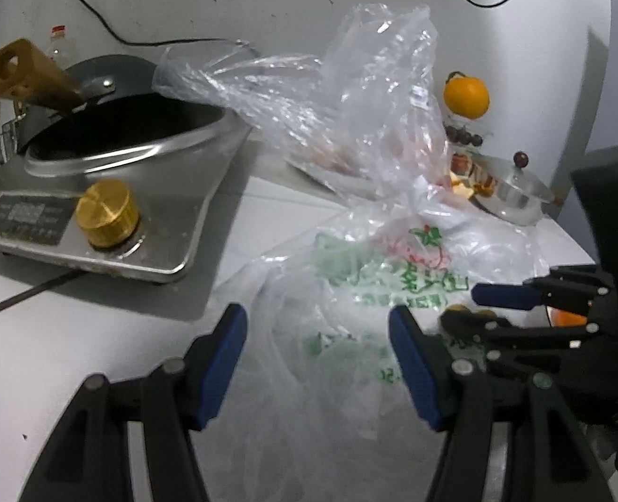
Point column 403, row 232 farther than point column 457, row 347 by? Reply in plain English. I'd say 5.3 cm.
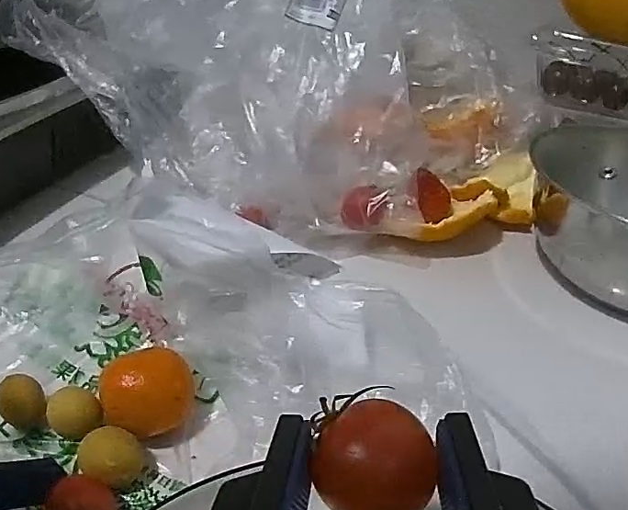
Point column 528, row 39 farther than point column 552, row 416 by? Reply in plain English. I'd say 28.6 cm.
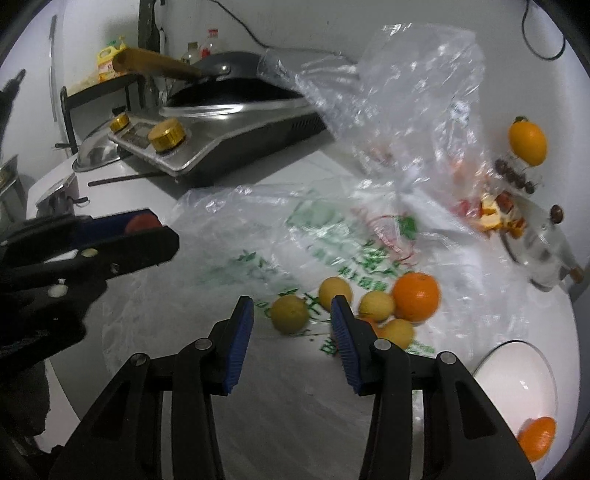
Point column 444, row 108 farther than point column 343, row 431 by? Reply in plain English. I'd say 9.8 cm.
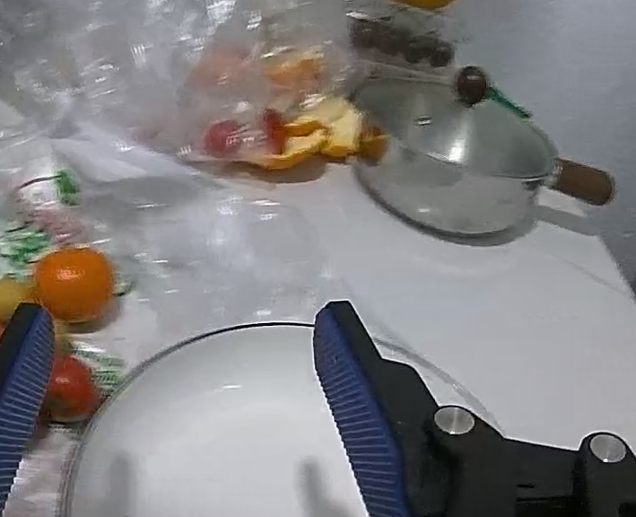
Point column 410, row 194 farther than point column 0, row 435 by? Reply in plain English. I'd say 31.5 cm.
